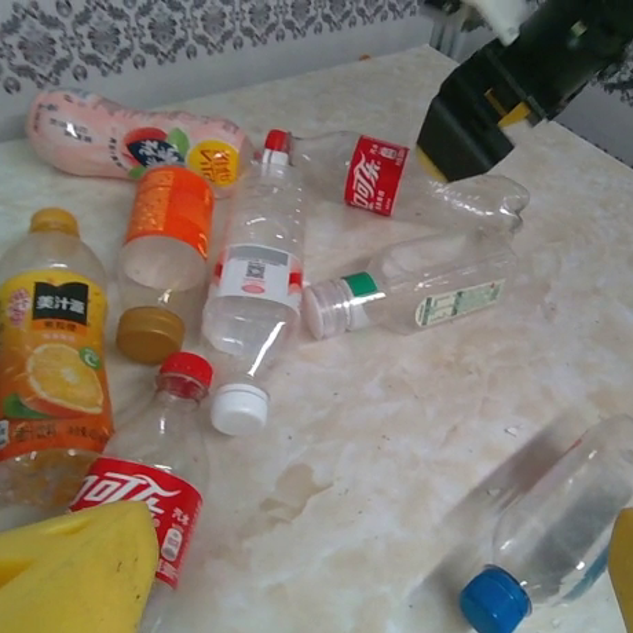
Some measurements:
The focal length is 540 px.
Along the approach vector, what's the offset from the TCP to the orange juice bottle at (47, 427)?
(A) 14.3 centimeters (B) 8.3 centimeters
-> (A)
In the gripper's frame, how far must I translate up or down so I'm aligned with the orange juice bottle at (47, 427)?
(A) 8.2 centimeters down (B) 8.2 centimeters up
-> (A)
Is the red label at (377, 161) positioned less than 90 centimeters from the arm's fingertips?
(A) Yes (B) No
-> (A)
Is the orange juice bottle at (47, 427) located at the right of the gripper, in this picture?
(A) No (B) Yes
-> (A)
